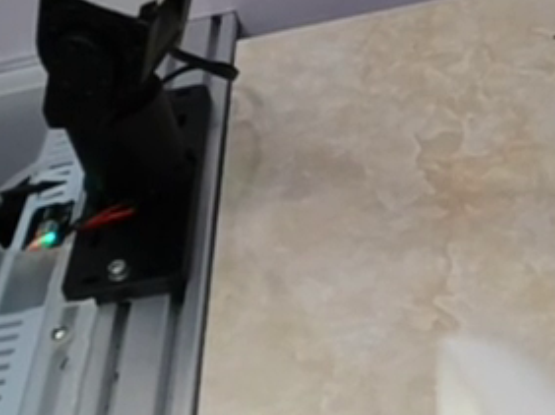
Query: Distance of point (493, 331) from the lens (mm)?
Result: 451
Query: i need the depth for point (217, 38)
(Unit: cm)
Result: 76.2
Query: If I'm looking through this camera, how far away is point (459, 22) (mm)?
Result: 683
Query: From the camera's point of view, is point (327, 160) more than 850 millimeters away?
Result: No.
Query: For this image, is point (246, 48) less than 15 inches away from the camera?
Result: No.
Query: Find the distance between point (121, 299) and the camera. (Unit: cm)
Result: 53.2
